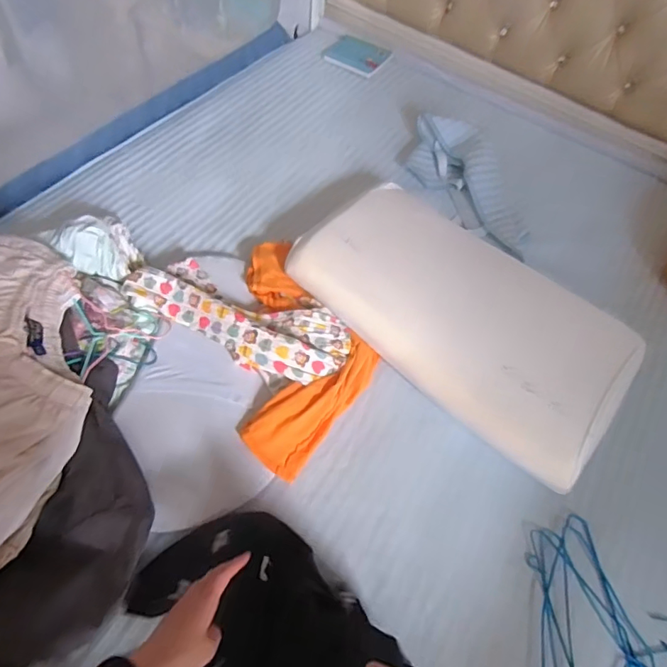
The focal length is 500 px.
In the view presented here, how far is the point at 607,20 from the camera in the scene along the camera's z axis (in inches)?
48.91

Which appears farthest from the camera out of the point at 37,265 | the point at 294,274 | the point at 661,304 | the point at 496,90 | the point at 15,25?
the point at 15,25

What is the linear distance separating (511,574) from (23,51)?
2.072 m

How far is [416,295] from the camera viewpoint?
96.5 cm

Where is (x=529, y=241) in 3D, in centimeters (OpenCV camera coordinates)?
(46.7, -21.9, 118.6)

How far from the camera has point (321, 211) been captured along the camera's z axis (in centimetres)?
122.4

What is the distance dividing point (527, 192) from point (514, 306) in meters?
0.412

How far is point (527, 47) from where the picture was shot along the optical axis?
138.6cm

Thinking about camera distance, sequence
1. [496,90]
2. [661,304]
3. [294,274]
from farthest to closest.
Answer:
[496,90] > [661,304] > [294,274]

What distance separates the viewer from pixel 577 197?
1.190 meters

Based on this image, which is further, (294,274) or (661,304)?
(661,304)

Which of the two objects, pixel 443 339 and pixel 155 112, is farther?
pixel 155 112

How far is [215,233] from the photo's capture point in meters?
1.142

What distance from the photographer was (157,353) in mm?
880

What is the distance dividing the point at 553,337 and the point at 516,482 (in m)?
0.278

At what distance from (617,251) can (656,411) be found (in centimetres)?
38.4

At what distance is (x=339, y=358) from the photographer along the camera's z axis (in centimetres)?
90.1

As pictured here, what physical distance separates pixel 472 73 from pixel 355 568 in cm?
137.0

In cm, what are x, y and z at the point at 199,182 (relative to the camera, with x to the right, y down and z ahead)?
(-33.0, -37.0, 122.1)

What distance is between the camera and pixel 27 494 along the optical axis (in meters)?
0.688

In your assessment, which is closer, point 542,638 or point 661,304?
point 542,638

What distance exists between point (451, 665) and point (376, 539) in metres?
0.201

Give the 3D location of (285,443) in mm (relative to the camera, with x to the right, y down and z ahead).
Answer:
(-80, 183, 827)
